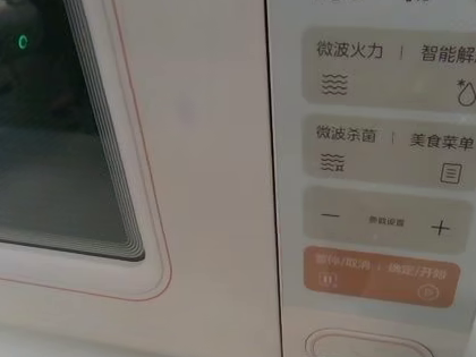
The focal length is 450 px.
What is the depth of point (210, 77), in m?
0.142
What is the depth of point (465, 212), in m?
0.147
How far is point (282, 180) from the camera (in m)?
0.156
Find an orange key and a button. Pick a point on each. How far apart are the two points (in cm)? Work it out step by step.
Orange key: pixel (379, 275), depth: about 16.9 cm
Button: pixel (370, 355), depth: about 19.5 cm
Offset in the image plane: about 3.8 cm
Depth offset = 19.5 - 16.9 = 2.6 cm
Total distance = sqrt(offset in the image plane^2 + depth offset^2) = sqrt(3.8^2 + 2.6^2) = 4.6 cm
